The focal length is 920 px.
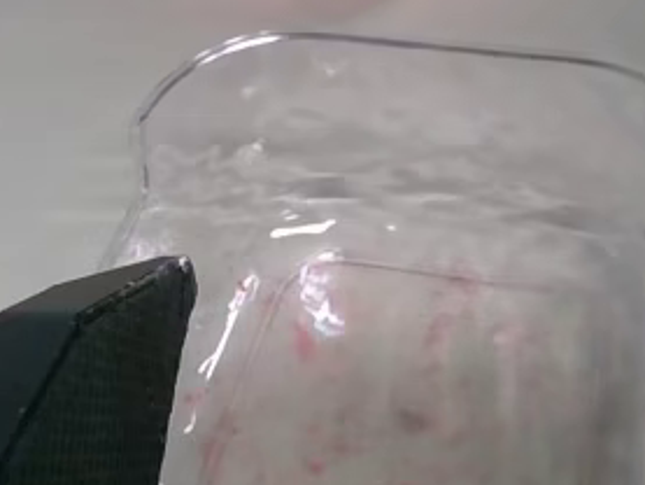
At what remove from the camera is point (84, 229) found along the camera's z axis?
1.056ft

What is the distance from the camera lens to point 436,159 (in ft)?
1.06

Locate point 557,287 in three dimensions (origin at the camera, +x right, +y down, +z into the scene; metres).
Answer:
(0.074, 0.014, 0.284)

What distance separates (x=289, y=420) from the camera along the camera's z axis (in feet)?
0.89

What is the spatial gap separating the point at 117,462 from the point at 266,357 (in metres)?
0.20

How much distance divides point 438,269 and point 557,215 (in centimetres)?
4.4

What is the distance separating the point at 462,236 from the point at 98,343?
23.1cm

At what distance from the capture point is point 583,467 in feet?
0.81

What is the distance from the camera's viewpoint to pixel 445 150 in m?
0.33

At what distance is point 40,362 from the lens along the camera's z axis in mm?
73

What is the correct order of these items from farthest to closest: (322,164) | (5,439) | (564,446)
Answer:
(322,164)
(564,446)
(5,439)

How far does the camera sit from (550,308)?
28.0 centimetres

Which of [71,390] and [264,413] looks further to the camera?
[264,413]

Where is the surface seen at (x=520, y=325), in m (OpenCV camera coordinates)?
(0.061, 0.025, 0.278)

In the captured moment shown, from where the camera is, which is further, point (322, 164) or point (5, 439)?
point (322, 164)

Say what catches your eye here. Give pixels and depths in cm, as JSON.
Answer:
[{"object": "bowl", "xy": [443, 383], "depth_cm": 27.0}]

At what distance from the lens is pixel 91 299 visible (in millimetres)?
84

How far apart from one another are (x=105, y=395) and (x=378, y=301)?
0.703 ft
